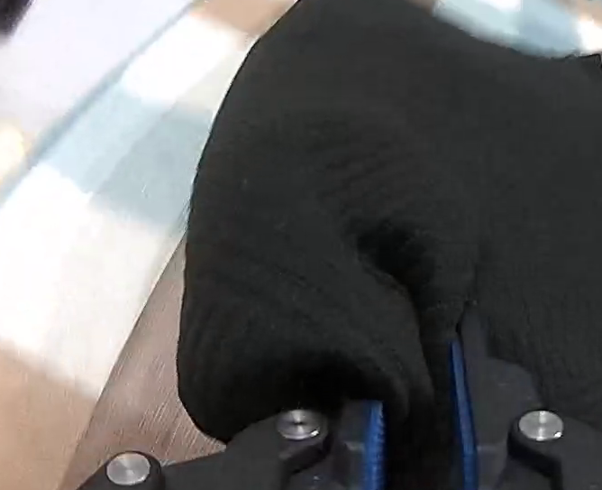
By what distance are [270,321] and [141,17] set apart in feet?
4.36

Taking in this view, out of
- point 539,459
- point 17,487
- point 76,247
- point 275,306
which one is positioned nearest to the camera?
point 539,459

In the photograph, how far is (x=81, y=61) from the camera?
1.10 metres

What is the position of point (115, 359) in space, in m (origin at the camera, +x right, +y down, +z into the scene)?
(-0.067, 0.041, 0.187)

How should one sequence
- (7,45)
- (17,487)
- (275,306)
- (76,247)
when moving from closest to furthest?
(275,306), (17,487), (76,247), (7,45)

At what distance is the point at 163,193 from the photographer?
0.772ft

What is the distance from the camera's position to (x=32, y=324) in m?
0.19

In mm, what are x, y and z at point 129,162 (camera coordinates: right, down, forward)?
(-78, -34, 240)

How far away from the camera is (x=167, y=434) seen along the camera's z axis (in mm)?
175

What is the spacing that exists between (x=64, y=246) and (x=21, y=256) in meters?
0.02

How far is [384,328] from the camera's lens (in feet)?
0.32

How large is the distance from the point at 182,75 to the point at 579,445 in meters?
0.27

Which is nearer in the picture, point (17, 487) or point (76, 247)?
point (17, 487)

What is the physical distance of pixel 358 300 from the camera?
0.327 feet

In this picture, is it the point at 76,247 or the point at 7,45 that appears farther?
the point at 7,45

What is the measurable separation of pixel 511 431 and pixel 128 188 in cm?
19.6

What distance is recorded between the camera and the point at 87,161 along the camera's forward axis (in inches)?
9.14

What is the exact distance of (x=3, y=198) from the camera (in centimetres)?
21.2

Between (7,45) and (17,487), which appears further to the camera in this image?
(7,45)

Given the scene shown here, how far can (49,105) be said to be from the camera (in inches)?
39.54

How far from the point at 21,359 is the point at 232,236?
0.390ft

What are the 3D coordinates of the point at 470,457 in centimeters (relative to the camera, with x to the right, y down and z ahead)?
(2.3, 3.1, 7.3)

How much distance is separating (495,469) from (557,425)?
0.01 m
